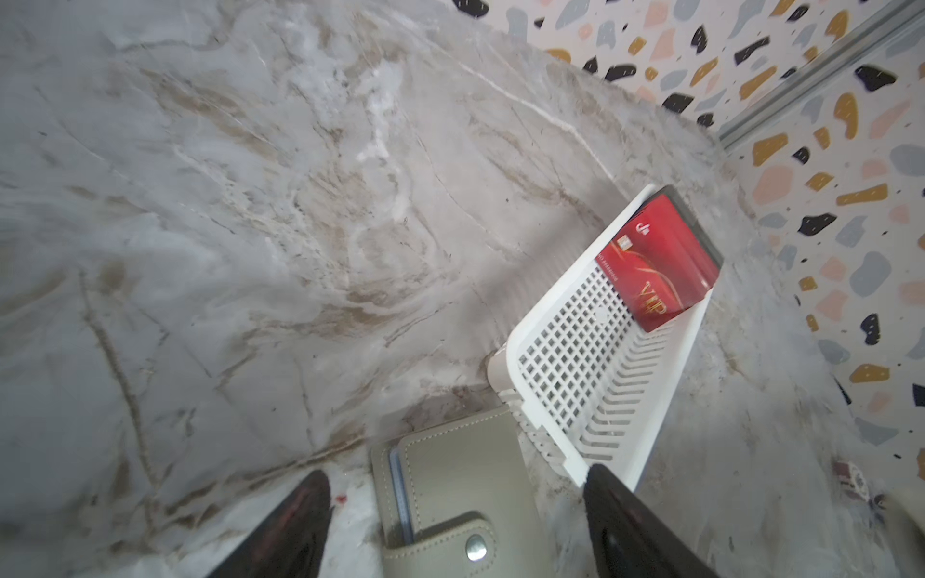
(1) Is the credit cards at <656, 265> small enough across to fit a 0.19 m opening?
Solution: Yes
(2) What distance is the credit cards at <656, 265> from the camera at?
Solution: The depth is 27.6 cm.
